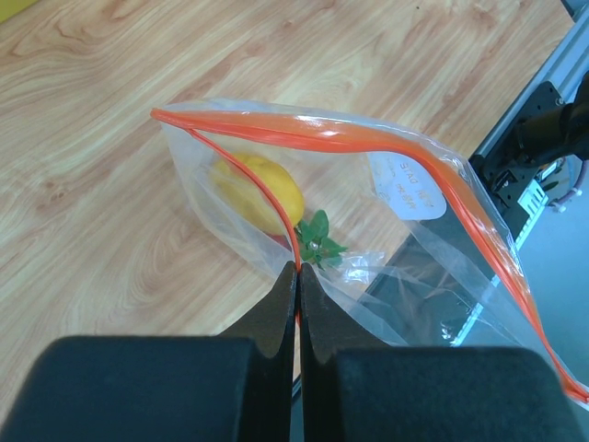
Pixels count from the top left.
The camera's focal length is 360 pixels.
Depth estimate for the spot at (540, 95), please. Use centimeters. Roughly 49.8 cm from the viewpoint.
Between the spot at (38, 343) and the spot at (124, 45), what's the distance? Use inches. It comes to 10.3 in.
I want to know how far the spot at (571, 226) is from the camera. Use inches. It's about 20.1 in away.
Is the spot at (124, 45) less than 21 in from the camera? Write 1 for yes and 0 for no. 1
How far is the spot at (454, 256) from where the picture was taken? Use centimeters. Roughly 42.5 cm from the viewpoint.
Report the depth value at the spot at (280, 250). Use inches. About 13.1 in.
